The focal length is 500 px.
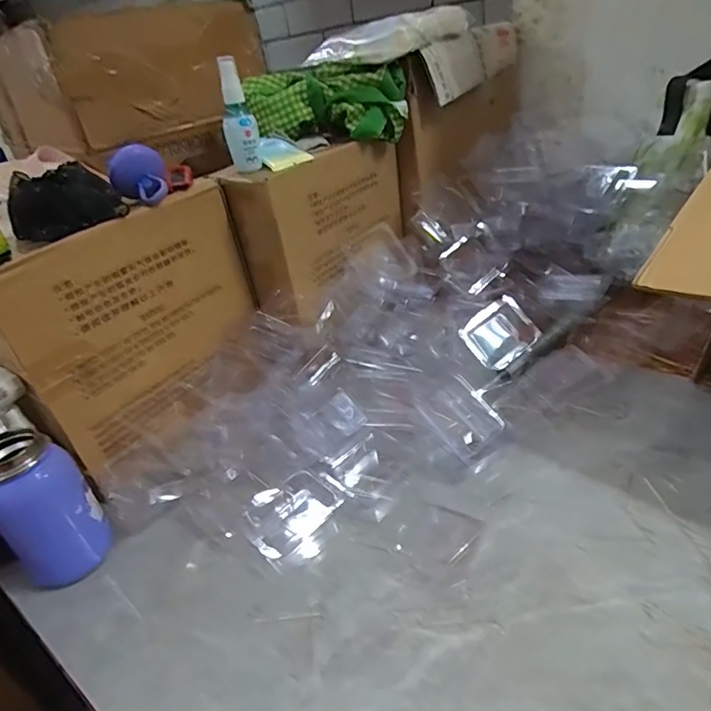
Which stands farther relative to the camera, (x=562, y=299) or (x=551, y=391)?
(x=562, y=299)

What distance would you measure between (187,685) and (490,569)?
0.25m

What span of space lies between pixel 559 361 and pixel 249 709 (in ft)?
1.60

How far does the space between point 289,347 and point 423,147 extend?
388 millimetres

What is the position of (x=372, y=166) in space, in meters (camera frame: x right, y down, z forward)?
(0.025, -0.273, 0.726)

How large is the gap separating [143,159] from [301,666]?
1.678 feet

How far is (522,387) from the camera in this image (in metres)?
0.60

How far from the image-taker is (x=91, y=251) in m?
0.49

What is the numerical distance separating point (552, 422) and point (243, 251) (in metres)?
0.42

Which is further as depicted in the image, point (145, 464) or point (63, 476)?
point (145, 464)

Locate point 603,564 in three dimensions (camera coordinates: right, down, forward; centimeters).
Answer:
(20.1, 17.0, 40.7)

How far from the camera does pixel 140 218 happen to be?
20.84 inches

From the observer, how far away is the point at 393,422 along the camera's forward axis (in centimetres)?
55.6

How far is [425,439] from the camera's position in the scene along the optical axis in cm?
54.2

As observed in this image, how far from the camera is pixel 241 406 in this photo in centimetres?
59.2

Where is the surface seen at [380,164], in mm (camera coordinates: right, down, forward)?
(36, -280, 737)

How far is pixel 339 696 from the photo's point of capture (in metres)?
0.36

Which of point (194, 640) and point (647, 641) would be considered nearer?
point (647, 641)

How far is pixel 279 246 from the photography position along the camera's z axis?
0.61 metres

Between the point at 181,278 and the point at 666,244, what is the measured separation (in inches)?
19.68

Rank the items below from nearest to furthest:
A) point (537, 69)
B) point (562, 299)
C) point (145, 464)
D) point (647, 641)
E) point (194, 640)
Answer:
point (647, 641) → point (194, 640) → point (145, 464) → point (562, 299) → point (537, 69)

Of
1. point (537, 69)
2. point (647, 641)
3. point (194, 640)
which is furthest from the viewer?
point (537, 69)

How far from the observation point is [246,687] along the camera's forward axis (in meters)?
0.37
